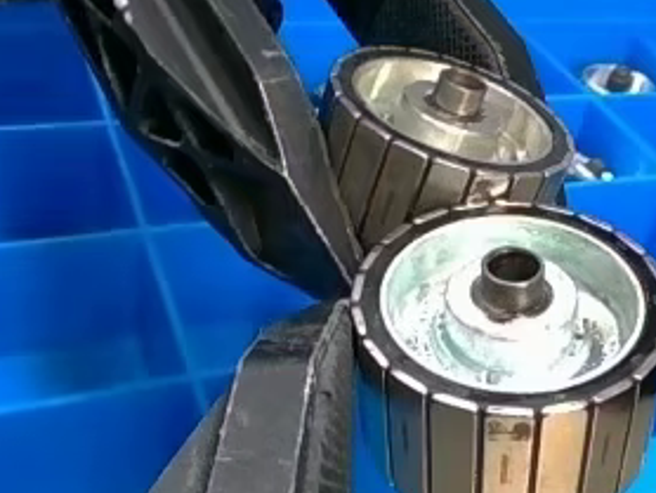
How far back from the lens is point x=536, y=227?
113 mm

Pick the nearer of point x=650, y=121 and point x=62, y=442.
Point x=62, y=442

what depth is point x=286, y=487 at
67 mm

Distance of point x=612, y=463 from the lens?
94 mm

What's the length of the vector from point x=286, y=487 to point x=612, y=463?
42 mm

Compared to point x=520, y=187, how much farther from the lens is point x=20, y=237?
140 mm

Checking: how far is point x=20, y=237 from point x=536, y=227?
185 mm

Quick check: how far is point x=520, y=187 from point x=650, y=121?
230 mm

